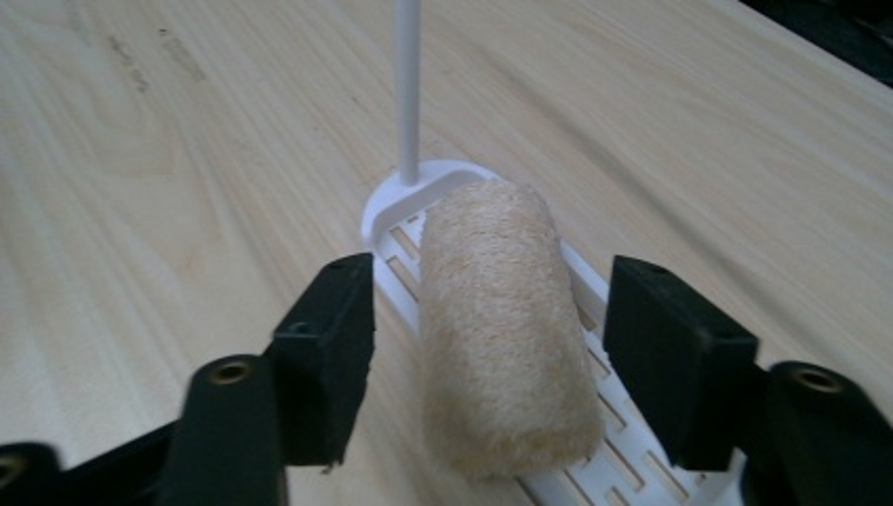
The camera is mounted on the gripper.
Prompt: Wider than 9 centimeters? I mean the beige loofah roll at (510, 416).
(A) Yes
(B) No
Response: (B) No

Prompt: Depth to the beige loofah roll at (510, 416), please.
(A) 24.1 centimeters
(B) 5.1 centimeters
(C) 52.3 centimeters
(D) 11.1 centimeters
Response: (D) 11.1 centimeters

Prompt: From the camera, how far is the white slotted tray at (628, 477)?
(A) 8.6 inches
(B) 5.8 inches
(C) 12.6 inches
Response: (B) 5.8 inches

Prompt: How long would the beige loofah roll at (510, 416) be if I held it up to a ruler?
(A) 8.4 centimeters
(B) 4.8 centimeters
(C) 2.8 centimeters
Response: (A) 8.4 centimeters

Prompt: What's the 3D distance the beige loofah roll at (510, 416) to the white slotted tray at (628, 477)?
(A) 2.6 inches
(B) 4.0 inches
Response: (A) 2.6 inches

